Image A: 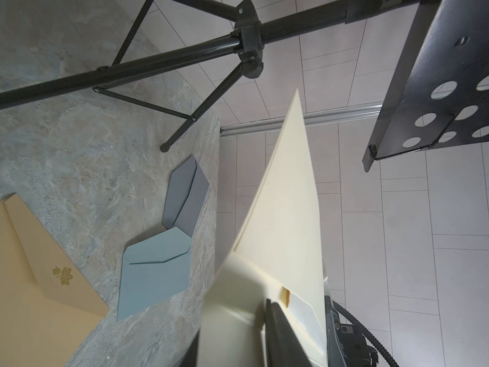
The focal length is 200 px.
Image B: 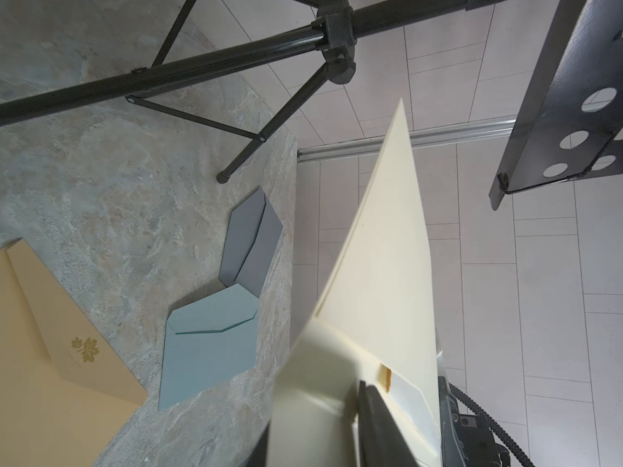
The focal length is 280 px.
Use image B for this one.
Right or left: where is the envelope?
left
